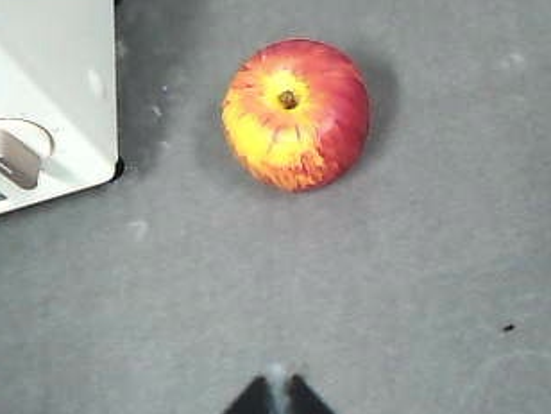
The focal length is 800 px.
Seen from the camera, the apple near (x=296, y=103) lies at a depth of 15.5 inches.
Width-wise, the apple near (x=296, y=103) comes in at 2.9 inches.
